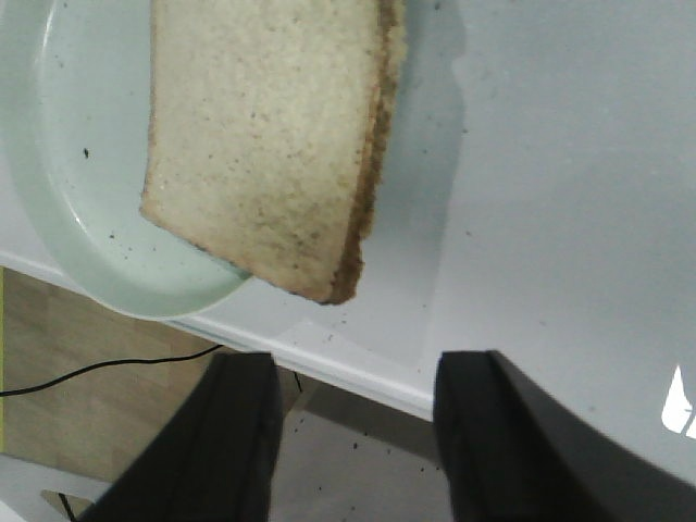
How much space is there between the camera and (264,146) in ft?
0.584

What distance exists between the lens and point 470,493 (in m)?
0.084

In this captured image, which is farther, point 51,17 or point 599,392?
point 51,17

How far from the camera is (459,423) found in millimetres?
92

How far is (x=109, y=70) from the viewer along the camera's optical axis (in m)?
0.255

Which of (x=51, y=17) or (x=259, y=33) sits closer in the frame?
(x=259, y=33)

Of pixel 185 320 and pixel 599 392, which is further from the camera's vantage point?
pixel 185 320

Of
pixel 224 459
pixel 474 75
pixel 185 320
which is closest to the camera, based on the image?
pixel 224 459

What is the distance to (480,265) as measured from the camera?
7.41 inches

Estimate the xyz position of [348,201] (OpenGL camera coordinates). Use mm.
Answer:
(1, 14, -162)

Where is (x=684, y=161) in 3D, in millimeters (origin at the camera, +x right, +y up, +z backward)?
(99, 25, -158)

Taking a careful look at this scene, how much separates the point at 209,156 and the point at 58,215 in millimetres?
123

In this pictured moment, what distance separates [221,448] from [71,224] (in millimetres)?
228

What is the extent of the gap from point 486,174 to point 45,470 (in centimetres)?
43.8

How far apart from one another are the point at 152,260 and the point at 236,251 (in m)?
0.086

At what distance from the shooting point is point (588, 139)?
169 mm

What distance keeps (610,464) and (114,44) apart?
0.260 meters

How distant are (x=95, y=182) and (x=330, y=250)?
162mm

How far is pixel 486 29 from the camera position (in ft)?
0.589

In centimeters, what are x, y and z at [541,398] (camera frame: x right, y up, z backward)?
(3.3, -2.5, -8.9)

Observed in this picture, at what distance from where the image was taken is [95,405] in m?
1.504

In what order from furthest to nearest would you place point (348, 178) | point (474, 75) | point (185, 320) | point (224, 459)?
1. point (185, 320)
2. point (474, 75)
3. point (348, 178)
4. point (224, 459)

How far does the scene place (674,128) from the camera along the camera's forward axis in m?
0.158
